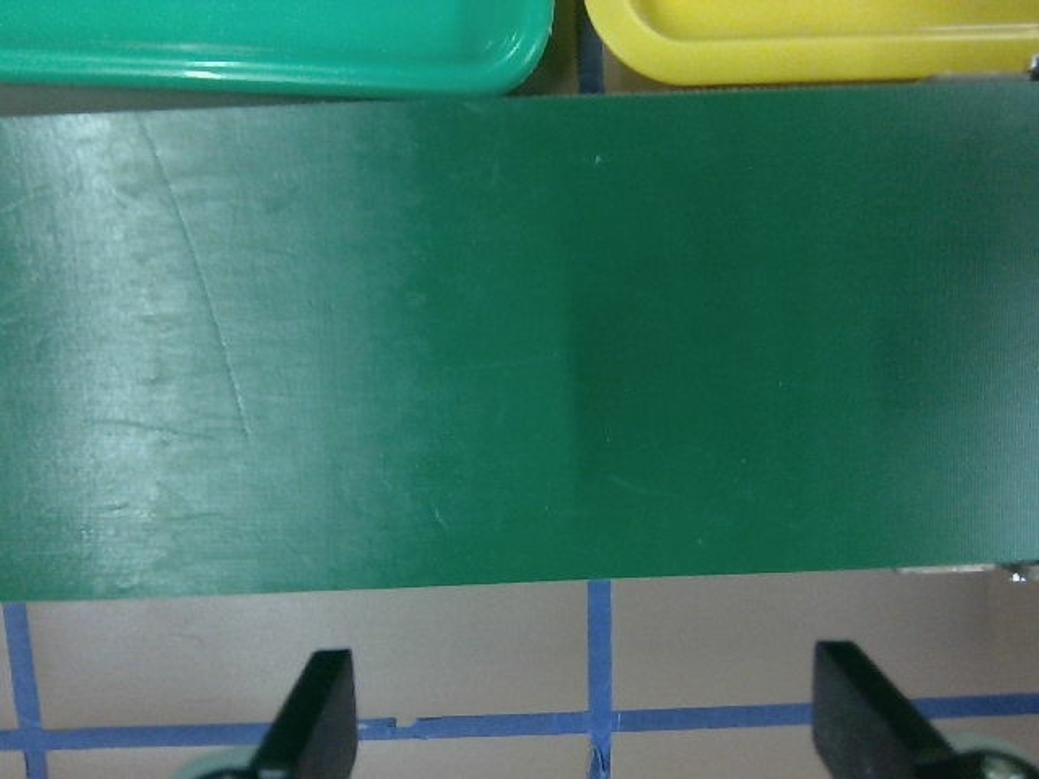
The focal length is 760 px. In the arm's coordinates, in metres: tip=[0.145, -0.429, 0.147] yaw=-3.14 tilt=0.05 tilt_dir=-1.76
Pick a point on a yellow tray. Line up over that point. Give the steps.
Yellow tray: pixel (679, 41)
Where the gripper would land: (558, 553)
Gap right in the image ≈ 0.046 m
Gap up in the image ≈ 0.171 m
Image right, in the arm's axes = (cos(yaw), sin(yaw)) = (cos(-3.14), sin(-3.14)) = (-1.000, -0.002)
Image up, in the arm's axes = (-sin(yaw), cos(yaw)) = (0.002, -1.000)
Move = gap right · image right + gap up · image up = 0.046 · (-1.000, -0.002) + 0.171 · (0.002, -1.000) = (-0.046, -0.171) m
New position = tip + move = (0.145, -0.429) + (-0.046, -0.171) = (0.099, -0.600) m
Distance to move = √((-0.046)² + (-0.171)²) = 0.177 m
Lined up before moving (within 0.02 m)? 0.177 ≥ 0.02, so no
